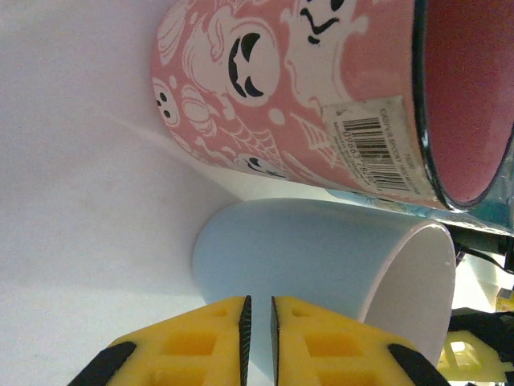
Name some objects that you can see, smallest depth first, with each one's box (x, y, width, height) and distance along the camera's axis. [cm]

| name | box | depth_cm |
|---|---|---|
| pink ghost mug | [151, 0, 363, 210] | 5.6 |
| light blue cup | [193, 199, 262, 178] | 15.1 |

